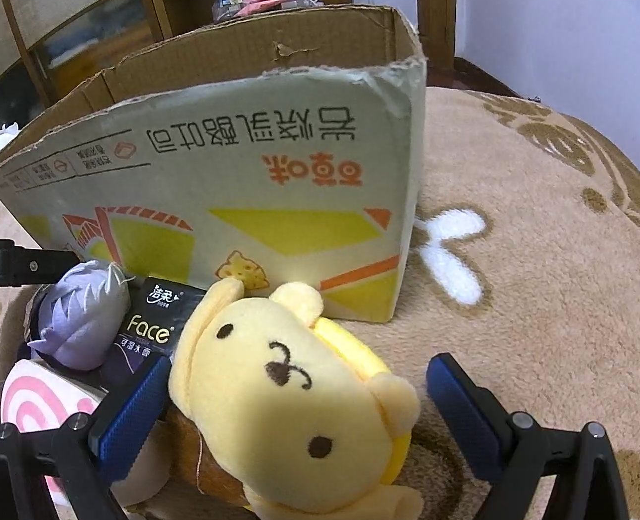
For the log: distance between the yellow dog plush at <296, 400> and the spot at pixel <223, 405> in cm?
Approx. 2.2 centimetres.
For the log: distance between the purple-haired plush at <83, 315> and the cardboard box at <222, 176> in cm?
Approx. 9.3 centimetres.
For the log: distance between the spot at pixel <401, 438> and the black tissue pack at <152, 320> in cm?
Approx. 11.5 centimetres.
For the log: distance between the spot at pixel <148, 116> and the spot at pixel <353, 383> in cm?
Approx. 9.5 centimetres.
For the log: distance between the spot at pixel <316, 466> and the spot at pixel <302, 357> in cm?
Approx. 3.3 centimetres.
